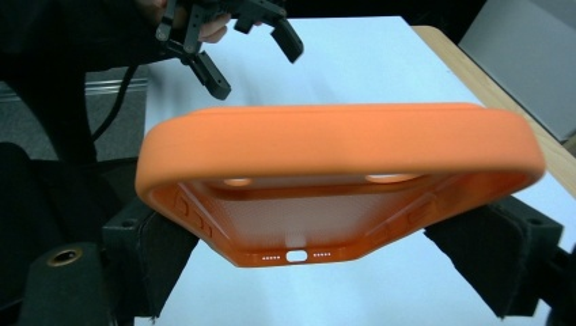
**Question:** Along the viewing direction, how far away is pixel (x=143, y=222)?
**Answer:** 6.6 centimeters.

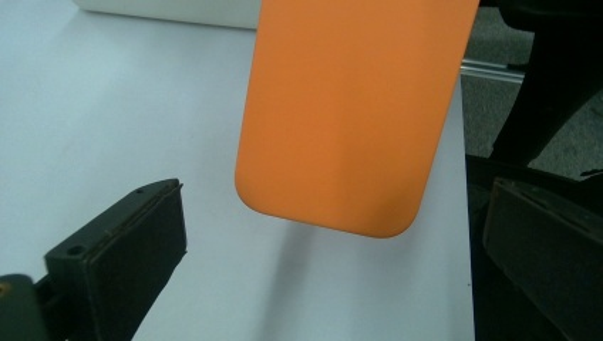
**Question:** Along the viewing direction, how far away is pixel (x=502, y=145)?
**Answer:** 45.2 centimeters.

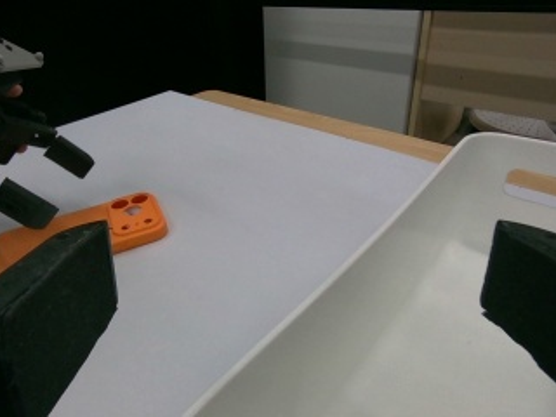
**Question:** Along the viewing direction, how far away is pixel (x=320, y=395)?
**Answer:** 18.3 centimeters.

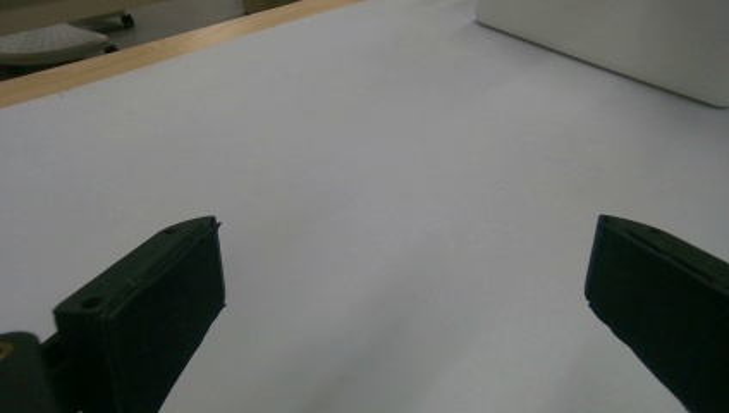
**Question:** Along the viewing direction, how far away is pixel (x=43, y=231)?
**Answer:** 20.8 centimeters.

